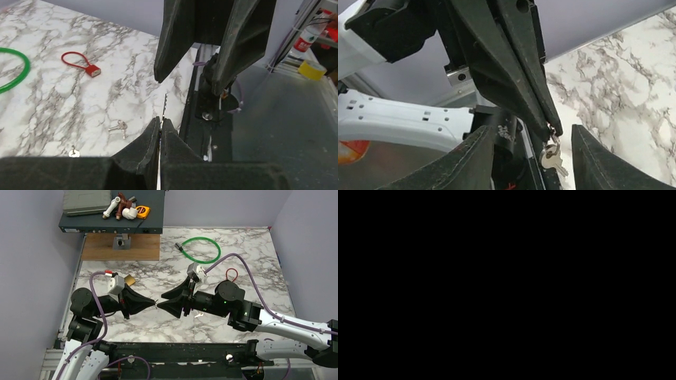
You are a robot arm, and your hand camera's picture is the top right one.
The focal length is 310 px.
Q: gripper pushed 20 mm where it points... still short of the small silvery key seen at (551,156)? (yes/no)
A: no
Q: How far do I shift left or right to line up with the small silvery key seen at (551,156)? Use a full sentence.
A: The side offset from the fingertips to the small silvery key seen at (551,156) works out to 10 mm to the right.
